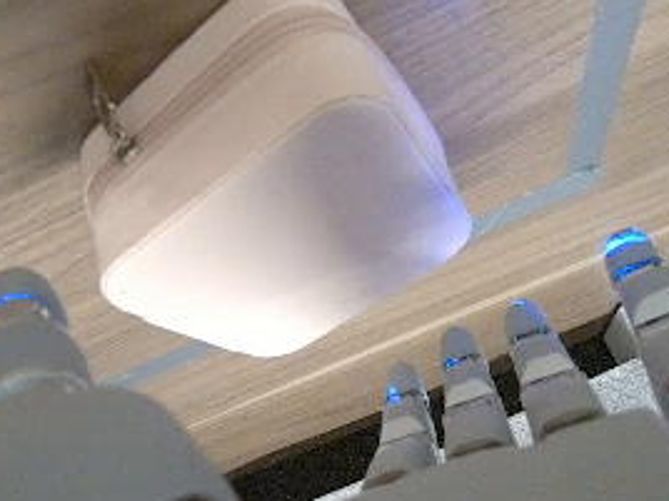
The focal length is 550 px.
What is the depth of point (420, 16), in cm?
17.1
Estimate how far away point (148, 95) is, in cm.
15.5
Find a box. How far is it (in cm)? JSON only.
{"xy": [273, 163], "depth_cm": 13.3}
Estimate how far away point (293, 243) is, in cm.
16.0
